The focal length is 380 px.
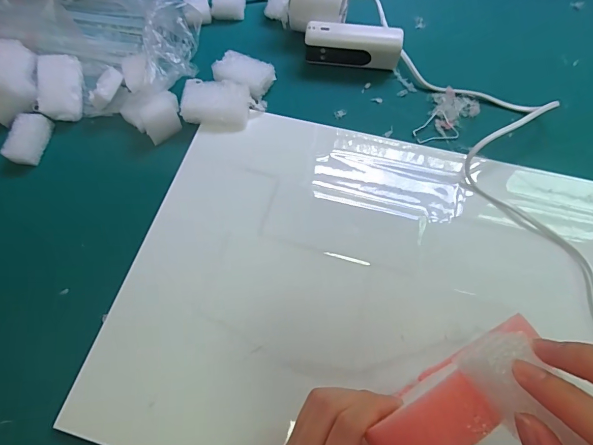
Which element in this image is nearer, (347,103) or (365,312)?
(365,312)

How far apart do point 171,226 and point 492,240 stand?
263 mm

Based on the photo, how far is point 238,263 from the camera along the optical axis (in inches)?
12.02

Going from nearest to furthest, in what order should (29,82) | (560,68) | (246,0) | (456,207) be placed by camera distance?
(456,207) < (29,82) < (560,68) < (246,0)

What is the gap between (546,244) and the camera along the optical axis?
30.2 centimetres

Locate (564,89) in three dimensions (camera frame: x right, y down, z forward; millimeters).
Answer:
(276, -136, 389)

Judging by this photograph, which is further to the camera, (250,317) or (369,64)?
(369,64)

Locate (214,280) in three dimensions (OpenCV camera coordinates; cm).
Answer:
(-6.5, 4.6, 29.9)

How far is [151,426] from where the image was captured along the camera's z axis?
0.256 meters

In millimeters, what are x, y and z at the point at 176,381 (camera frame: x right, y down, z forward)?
(-86, 113, 269)

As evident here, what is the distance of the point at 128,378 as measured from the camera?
0.269 meters

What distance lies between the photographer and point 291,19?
0.400 m

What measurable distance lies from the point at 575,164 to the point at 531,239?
10.8cm

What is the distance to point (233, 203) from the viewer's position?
0.327 meters

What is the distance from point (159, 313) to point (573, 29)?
0.517 metres

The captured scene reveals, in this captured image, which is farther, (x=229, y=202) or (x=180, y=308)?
(x=229, y=202)

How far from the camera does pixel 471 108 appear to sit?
0.373 metres

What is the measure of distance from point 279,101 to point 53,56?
8.90 inches

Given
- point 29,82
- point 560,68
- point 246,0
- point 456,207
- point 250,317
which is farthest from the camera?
point 246,0

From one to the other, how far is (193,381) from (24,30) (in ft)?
1.345

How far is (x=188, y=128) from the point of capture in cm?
37.5

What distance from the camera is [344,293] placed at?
0.297 m

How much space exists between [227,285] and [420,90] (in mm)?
274
